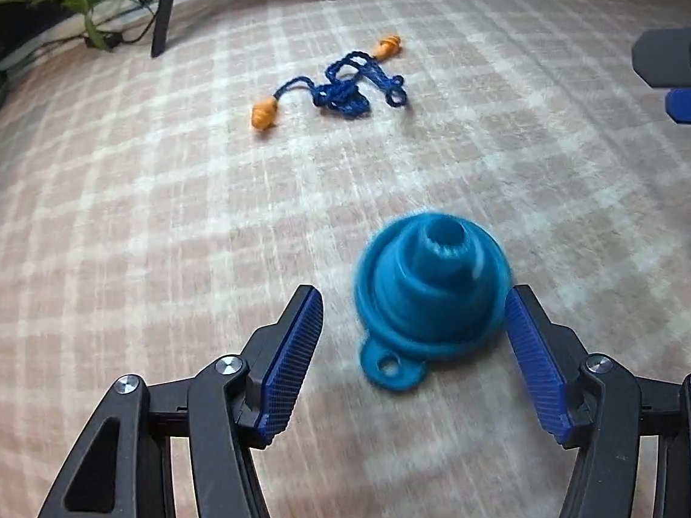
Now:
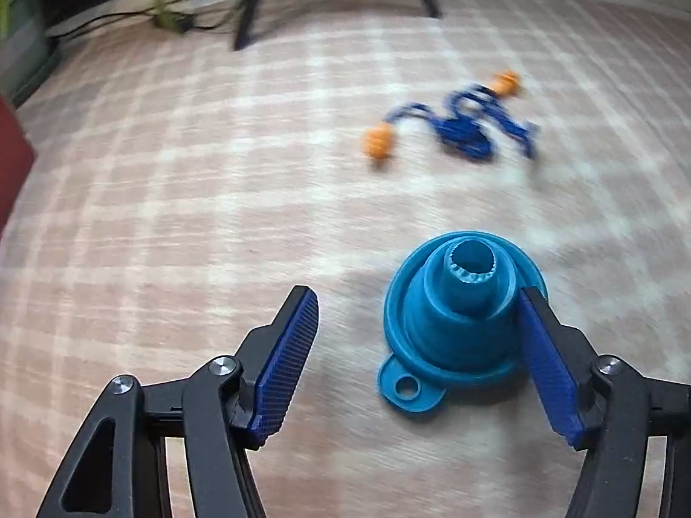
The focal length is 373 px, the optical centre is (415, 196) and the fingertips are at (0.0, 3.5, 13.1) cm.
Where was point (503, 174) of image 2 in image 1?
[375, 126]
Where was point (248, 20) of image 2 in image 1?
[163, 28]
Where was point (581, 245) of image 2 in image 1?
[453, 182]
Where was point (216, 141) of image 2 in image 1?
[136, 137]
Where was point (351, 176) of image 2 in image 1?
[240, 147]
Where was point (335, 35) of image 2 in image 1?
[241, 29]
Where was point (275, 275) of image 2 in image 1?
[178, 238]
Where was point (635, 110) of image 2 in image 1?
[526, 54]
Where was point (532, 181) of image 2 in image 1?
[404, 129]
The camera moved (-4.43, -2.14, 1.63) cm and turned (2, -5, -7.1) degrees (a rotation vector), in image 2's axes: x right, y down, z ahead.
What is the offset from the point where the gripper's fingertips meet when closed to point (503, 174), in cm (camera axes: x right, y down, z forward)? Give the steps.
Match in image 1: (375, 126)
Lens distortion: small
Without the rotation = (375, 126) rotated by (-2, 5, 7.1) degrees = (416, 137)
Shift in x = 416 − 503 = -87 px
Pixels from centre = 416 − 415 = 1 px
Depth = (focal length × move right − pixels from centre × move ahead) ÷ shift = (373 × (-4.43) − 1 × 1.63) ÷ (-87) = (-1652.39 − 1.63) ÷ (-87) = -1654.02 ÷ (-87) = 19.0 cm
Right of the camera = (x − centre x) × depth ÷ focal length = (503 − 415) × 19.0 ÷ 373 = 4.5 cm
Down from the camera = (y − centre y) × depth ÷ focal length = (174 − 196) × 19.0 ÷ 373 = -1.1 cm
From the fingertips = (right, down, depth) − fingertips = (4.5, -1.1, 19.0) − (0.0, 3.5, 13.1) = (4.5, -4.6, 5.9) cm
Between the fingers? no
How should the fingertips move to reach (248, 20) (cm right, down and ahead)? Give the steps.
Match in image 1: (163, 28)
Lens distortion: too large to triangulate
Depth ≈ 24.4 cm
Right of the camera ≈ -12.9 cm
Down from the camera ≈ -13.6 cm
From the fingertips = (right, down, depth) − fingertips = (-12.9, -13.6, 24.4) − (0.0, 3.5, 13.1) = (-12.9, -17.1, 11.3) cm
Between the fingers? no
